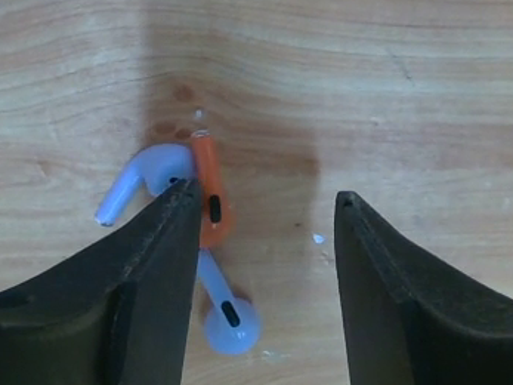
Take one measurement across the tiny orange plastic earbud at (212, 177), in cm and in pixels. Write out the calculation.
Real size ≈ 3.2 cm
Endpoints: (208, 134), (218, 243)
Size in the image = sqrt((218 - 208)^2 + (243 - 134)^2) = 109 px
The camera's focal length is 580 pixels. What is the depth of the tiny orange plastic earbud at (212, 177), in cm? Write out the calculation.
Depth = focal length * real size / size in the image = 580 * 3.2 / 109 = 17.0 cm
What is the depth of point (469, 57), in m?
0.164
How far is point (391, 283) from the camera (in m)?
0.085
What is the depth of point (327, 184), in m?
0.168
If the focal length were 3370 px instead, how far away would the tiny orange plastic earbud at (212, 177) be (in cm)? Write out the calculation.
Depth = focal length * real size / size in the image = 3370 * 3.2 / 109 = 98.9 cm
